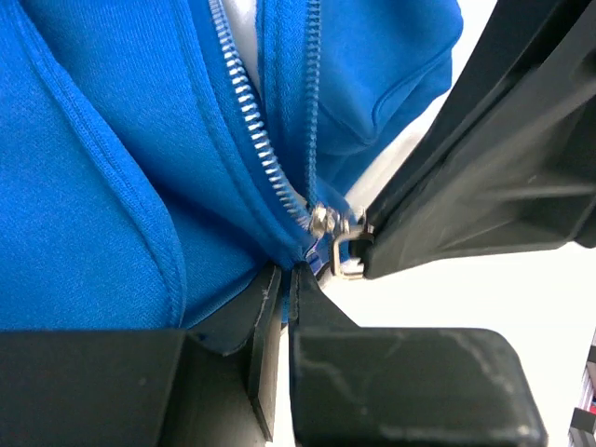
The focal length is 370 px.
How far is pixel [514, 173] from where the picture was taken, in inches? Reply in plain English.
In camera coordinates, pixel [514, 173] has a depth of 4.6 in.
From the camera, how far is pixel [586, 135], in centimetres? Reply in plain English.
Pixel [586, 135] has a depth from the camera of 11.8 cm.
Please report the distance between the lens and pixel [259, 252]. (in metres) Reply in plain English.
Pixel [259, 252] sits 0.138 m from the camera.
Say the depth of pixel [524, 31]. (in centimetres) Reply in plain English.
Measured from the camera, pixel [524, 31] is 10.7 cm away.
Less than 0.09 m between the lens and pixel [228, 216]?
No
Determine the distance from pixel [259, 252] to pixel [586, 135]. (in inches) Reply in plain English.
The Euclidean distance from pixel [259, 252] to pixel [586, 135] measures 4.6 in.
